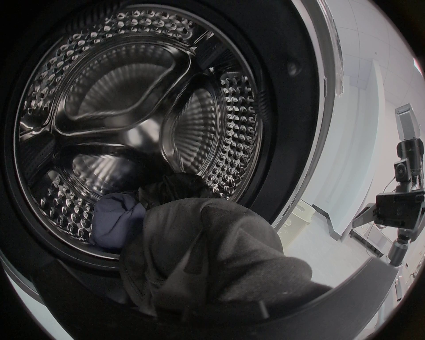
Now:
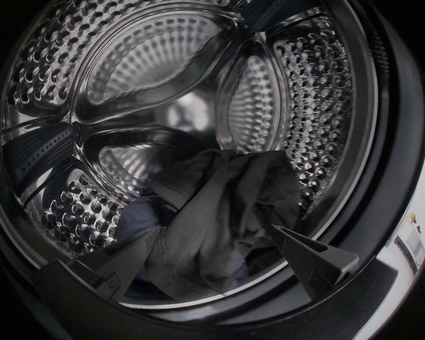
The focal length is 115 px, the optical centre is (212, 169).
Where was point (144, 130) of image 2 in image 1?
[107, 145]
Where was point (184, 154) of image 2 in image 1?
[137, 163]
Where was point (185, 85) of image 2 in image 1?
[140, 114]
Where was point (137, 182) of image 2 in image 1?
[100, 184]
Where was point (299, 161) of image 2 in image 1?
[228, 170]
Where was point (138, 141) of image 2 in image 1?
[102, 152]
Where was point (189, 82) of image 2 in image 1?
[143, 112]
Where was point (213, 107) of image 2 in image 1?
[159, 131]
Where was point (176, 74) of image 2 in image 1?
[134, 105]
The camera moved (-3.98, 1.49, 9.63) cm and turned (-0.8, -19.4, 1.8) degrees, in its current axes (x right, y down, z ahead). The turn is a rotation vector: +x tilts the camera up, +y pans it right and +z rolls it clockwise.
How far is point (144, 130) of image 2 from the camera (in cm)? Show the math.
Match in image 1: (107, 145)
Lens distortion: too large to triangulate
Depth ≈ 18.0 cm
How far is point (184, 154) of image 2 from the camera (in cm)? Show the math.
Match in image 1: (137, 163)
Lens distortion: too large to triangulate
Depth ≈ 21.7 cm
